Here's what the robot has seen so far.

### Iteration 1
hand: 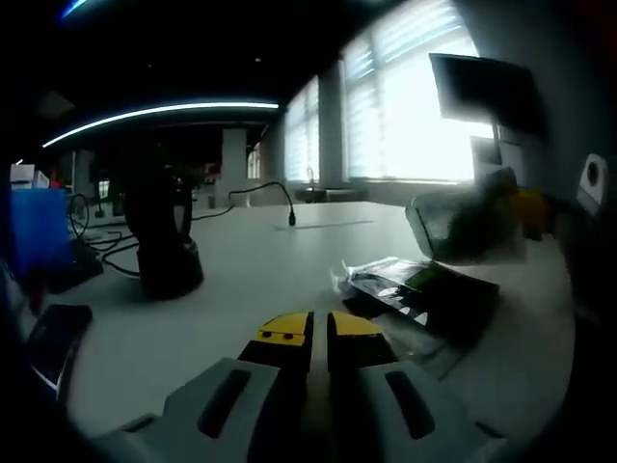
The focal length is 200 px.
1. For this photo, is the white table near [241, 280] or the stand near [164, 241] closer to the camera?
the stand
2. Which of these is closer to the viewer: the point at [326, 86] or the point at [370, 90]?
the point at [370, 90]

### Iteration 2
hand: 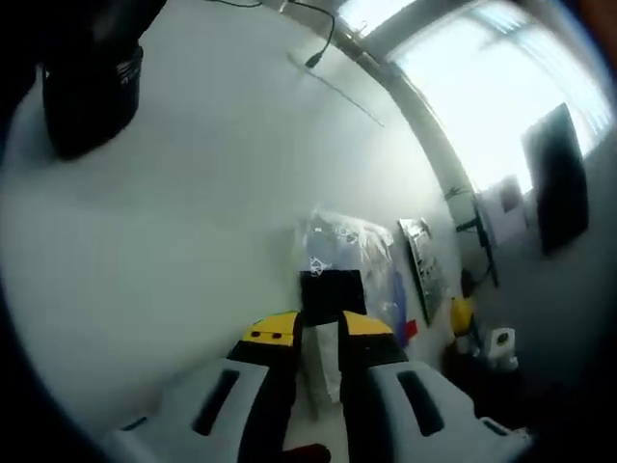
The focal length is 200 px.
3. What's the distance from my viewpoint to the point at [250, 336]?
3.2 inches
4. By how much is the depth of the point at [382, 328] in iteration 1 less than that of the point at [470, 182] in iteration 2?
33.6 inches
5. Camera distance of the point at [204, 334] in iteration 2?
3.2 inches
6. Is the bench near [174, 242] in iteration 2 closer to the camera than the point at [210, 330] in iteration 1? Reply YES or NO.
YES
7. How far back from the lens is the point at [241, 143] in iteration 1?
190.0 inches
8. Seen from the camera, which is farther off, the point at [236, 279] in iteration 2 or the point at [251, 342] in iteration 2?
the point at [236, 279] in iteration 2
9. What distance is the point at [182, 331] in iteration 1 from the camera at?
4.7 inches
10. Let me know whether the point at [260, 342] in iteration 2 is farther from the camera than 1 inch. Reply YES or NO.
YES
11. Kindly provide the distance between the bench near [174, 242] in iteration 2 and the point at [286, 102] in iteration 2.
8.2 inches
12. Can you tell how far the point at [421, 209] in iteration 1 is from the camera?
8.6 inches
